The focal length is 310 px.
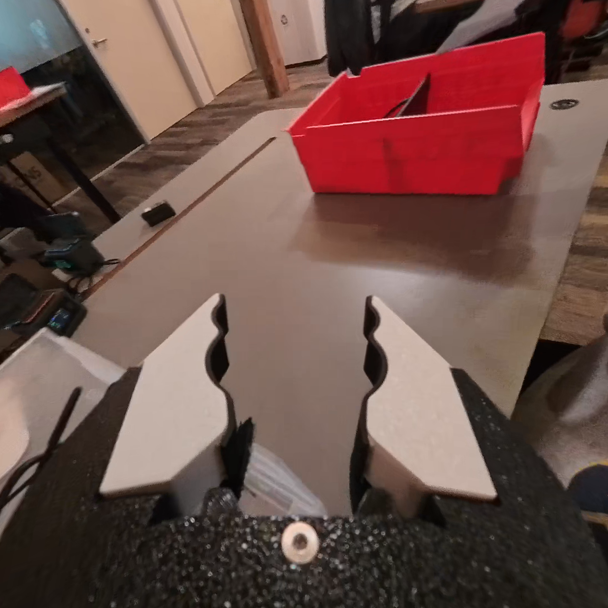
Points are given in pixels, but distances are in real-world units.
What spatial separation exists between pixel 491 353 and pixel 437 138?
0.258 m

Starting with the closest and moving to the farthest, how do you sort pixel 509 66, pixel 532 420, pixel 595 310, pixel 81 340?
pixel 532 420, pixel 81 340, pixel 509 66, pixel 595 310

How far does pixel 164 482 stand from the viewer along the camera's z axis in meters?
0.058

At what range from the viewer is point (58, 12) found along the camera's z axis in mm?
2998

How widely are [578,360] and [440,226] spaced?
20.1cm

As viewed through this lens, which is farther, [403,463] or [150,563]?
[403,463]

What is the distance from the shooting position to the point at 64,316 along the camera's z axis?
1.428 feet

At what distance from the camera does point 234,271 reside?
1.467ft

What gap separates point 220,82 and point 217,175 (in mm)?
4668

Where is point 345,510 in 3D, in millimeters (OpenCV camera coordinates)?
(30, 151, 214)

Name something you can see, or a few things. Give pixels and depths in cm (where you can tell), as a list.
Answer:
- red bin (418, 150): 40.0 cm
- thin black wire (27, 470)
- brown table (327, 262): 40.5 cm

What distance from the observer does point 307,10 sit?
372.3 centimetres

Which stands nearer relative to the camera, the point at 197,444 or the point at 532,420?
the point at 197,444

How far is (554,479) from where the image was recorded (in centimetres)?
6.2

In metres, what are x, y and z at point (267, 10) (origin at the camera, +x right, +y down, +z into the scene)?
(-0.355, -2.729, 3.150)

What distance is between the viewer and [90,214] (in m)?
2.816

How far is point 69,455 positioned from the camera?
2.46 inches

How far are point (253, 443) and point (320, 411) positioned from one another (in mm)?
65
